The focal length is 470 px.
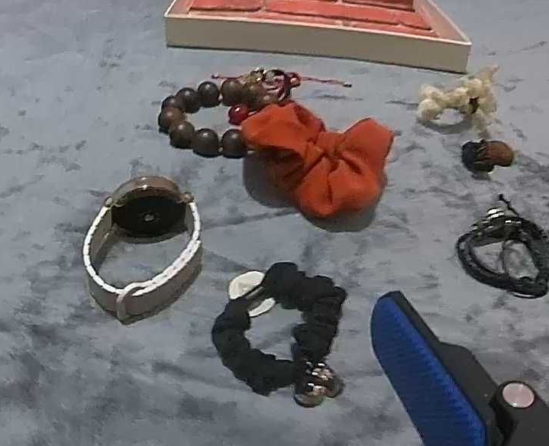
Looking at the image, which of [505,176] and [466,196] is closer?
[466,196]

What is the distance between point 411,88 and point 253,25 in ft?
0.558

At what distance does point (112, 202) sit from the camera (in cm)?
24.5

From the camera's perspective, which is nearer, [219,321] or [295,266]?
[219,321]

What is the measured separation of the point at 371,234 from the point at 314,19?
37.7cm

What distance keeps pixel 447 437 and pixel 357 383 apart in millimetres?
127

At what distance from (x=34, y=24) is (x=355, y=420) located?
1.863 ft

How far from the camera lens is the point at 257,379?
19.8 cm

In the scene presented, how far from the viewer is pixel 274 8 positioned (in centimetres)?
58.4

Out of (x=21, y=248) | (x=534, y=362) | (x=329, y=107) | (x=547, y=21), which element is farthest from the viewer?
(x=547, y=21)

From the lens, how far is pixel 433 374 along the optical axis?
0.293 feet

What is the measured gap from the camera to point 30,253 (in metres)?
0.240

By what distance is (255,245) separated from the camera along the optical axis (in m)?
0.268

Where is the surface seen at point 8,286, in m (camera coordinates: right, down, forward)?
(-0.138, 0.038, 0.220)

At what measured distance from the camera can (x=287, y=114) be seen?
288 millimetres

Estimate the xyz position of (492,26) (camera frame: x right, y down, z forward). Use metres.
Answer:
(0.351, -0.281, 0.625)

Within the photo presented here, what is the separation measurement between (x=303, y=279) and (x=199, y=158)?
0.426 feet

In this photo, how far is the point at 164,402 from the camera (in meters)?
0.190

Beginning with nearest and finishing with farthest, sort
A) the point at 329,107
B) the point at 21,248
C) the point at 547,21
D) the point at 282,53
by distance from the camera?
1. the point at 21,248
2. the point at 329,107
3. the point at 282,53
4. the point at 547,21

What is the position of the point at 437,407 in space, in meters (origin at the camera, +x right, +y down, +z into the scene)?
(0.034, 0.037, 0.087)

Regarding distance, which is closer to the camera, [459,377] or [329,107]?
[459,377]

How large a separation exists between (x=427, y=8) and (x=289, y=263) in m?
0.497

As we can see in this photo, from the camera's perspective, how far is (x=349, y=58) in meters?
0.466
